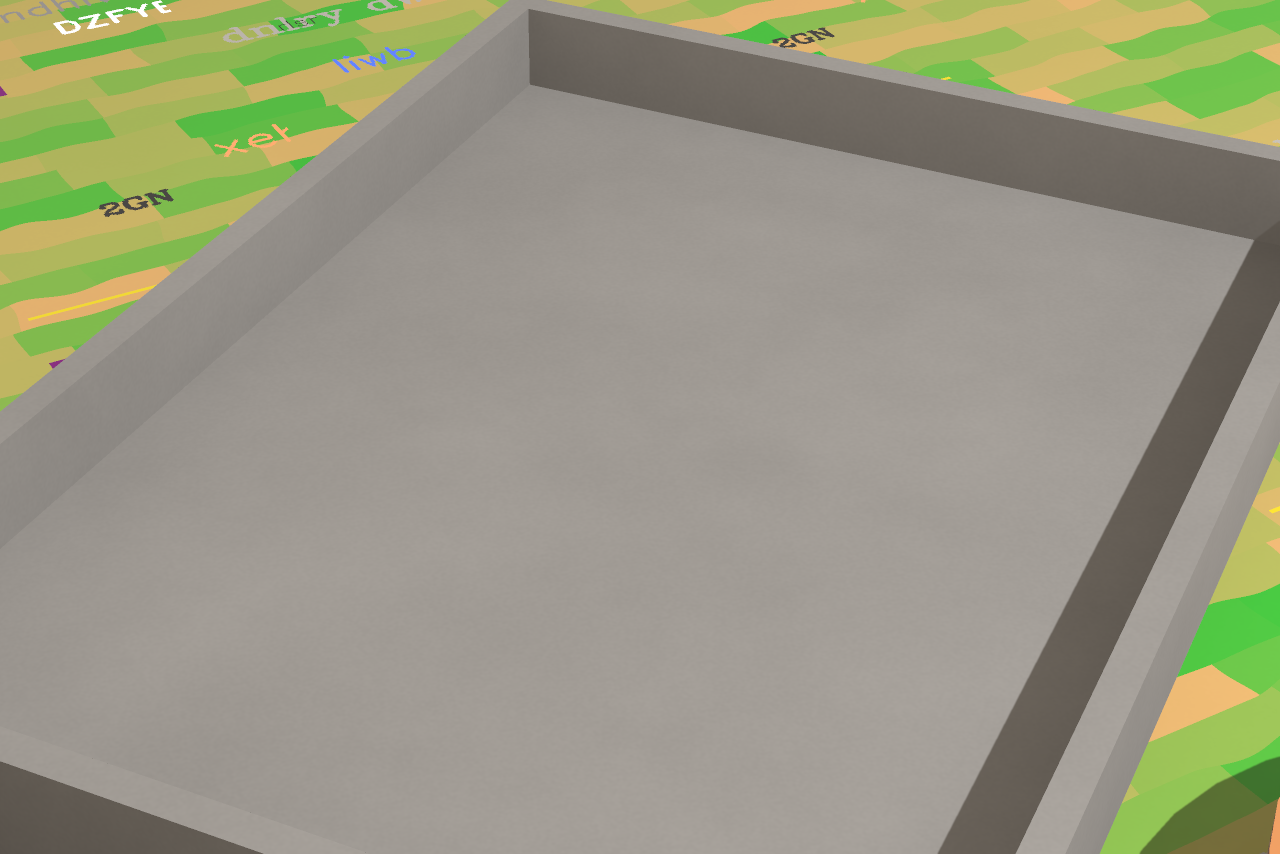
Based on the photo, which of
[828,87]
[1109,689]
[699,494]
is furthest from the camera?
[828,87]

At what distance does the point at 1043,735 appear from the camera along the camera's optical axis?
35.7cm

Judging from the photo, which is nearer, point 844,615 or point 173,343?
point 844,615

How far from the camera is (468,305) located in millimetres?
457

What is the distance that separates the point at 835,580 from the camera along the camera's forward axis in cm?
38.7

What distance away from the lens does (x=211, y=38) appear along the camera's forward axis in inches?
22.04

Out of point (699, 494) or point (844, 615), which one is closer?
point (844, 615)

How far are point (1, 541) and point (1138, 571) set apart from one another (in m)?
0.182

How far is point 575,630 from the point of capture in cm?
37.6

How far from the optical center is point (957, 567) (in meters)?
0.390

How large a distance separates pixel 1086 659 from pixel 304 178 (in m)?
0.178

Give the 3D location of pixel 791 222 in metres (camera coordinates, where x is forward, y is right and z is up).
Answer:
(0.484, 0.030, 0.040)

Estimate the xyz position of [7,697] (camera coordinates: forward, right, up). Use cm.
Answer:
(36.2, -9.4, -4.0)

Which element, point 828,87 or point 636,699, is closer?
point 636,699

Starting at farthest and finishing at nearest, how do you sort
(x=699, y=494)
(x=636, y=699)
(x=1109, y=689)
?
(x=699, y=494), (x=636, y=699), (x=1109, y=689)

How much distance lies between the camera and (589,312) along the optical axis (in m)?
0.455

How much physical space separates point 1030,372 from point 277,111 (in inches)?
7.23

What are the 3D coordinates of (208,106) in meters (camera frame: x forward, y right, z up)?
(0.531, -0.094, 0.070)

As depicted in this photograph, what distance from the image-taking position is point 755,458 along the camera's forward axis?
41.6 cm

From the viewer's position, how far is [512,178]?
0.498 m

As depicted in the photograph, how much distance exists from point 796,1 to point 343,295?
170 millimetres

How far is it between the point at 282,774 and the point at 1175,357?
7.34 inches

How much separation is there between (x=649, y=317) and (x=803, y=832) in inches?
5.47
